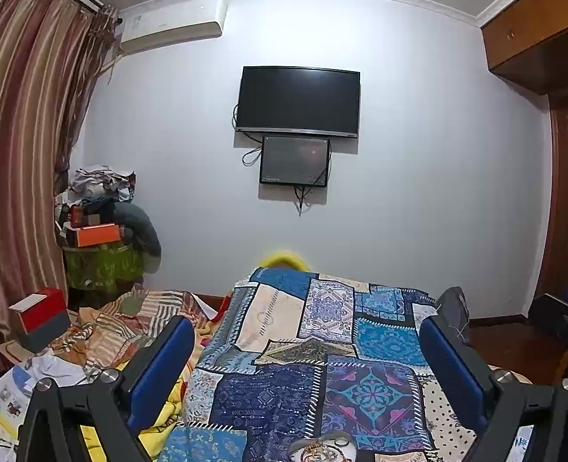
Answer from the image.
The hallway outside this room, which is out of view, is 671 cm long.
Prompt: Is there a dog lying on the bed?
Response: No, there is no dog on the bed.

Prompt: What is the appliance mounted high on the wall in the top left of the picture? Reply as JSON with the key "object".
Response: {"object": "air conditioner"}

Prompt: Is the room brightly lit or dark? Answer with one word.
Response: Bright

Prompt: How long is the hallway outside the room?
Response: 671 cm long

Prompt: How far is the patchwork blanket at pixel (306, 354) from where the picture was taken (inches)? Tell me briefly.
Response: Estimated at 23.7 inches.

